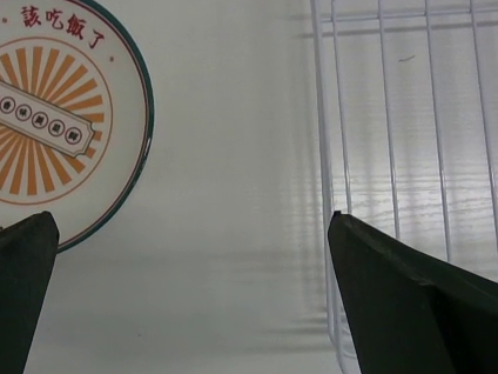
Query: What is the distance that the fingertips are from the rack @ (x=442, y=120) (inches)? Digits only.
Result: 9.5
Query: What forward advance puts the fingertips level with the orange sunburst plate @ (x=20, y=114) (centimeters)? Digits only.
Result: 16.6
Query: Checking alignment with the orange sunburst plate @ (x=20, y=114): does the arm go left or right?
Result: left
